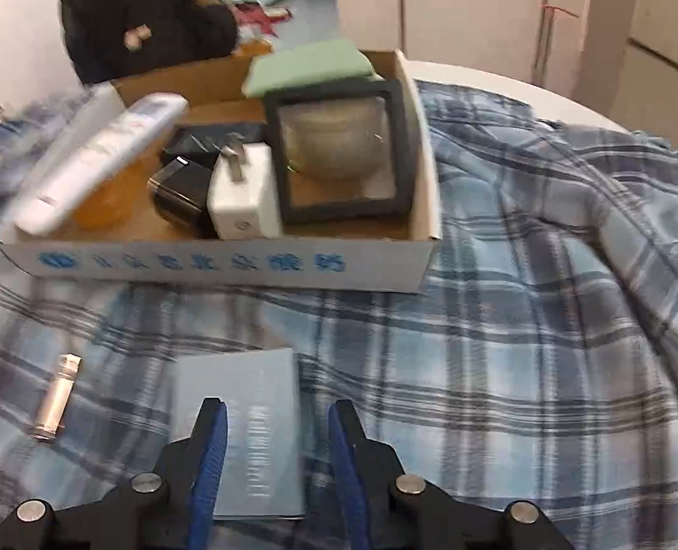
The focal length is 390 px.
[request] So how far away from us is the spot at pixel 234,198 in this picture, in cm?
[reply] 15.2 centimeters
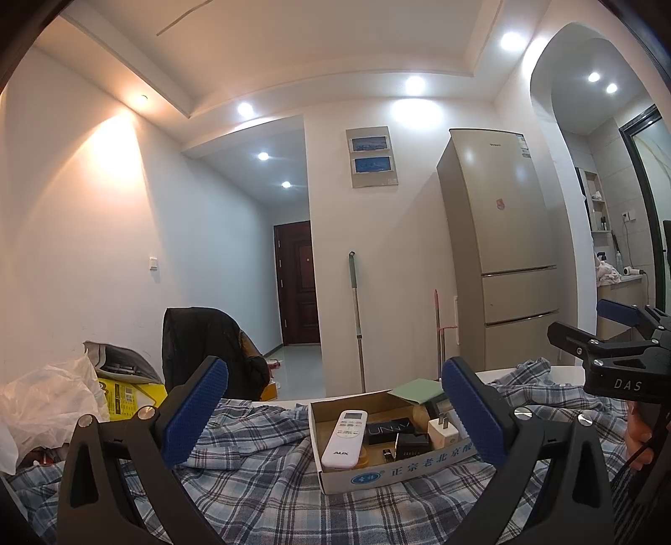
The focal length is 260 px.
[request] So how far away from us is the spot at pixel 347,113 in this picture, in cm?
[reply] 173.1 centimeters
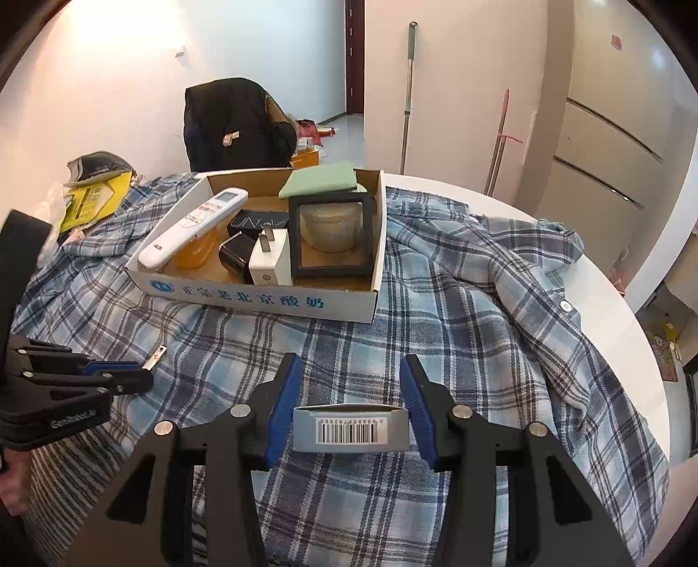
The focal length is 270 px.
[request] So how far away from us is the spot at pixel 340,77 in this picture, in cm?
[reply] 302.6 centimeters
